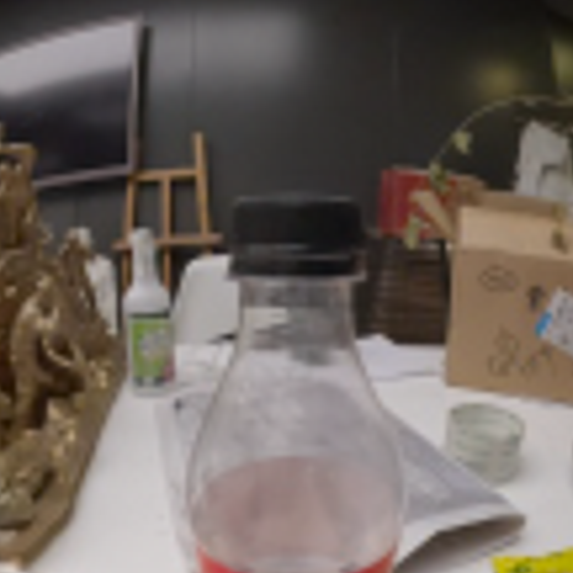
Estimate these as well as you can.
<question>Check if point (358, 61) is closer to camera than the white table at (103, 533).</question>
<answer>no</answer>
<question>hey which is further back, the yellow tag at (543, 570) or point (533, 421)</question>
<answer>Point (533, 421), I'd say.</answer>
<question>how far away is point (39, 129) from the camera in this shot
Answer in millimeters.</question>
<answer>Maybe 2027 millimeters.</answer>
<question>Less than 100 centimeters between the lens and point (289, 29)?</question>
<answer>no</answer>
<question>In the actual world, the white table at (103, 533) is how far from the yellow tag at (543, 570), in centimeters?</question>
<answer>It's about 36.0 centimeters.</answer>
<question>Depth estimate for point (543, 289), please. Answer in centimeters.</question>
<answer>Estimated at 58.5 centimeters.</answer>
